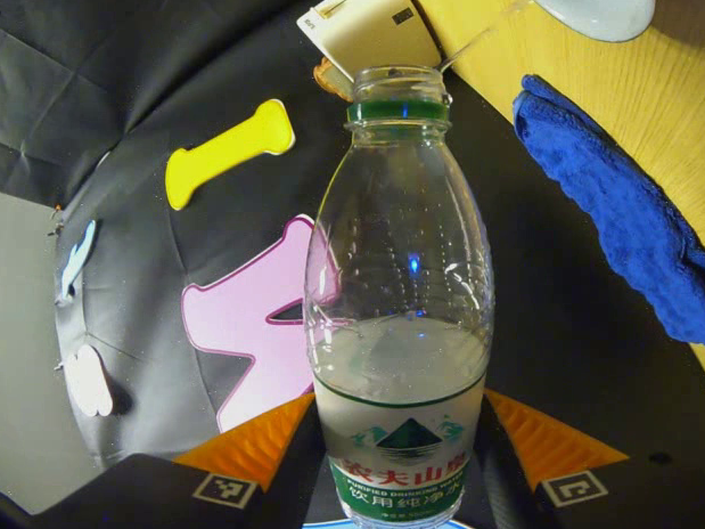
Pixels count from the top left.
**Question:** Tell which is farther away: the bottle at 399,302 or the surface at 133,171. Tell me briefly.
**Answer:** The surface at 133,171 is further away.

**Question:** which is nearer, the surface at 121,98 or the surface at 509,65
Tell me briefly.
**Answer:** I'd say the surface at 509,65.

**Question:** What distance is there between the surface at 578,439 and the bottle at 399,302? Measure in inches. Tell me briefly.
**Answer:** Looks like 3.2 inches.

